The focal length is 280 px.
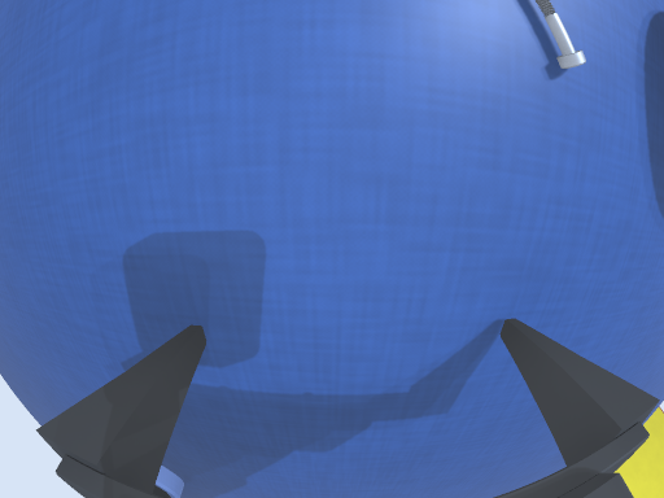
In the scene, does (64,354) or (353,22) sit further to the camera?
(64,354)

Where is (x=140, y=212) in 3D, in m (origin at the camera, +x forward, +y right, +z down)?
(0.078, -0.063, -0.012)

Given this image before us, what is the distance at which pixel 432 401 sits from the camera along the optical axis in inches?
4.33

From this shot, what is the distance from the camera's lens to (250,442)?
0.130m

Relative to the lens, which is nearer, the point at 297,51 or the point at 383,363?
the point at 297,51

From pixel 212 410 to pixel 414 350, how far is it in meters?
0.103

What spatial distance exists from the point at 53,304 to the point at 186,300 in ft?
0.325

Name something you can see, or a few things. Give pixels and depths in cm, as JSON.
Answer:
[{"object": "bolt", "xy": [560, 36], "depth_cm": 4.6}]

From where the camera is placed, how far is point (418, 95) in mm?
64

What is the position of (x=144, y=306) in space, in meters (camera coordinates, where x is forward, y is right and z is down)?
(0.094, -0.074, 0.023)

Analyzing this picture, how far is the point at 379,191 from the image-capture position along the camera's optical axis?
7.5 cm

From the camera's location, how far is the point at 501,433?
12.8 centimetres

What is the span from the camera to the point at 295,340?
96 millimetres

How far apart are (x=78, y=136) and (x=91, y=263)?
5.1 cm

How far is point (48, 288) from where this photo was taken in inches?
3.74

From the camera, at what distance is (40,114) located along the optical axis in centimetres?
6.2

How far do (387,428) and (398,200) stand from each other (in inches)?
4.37
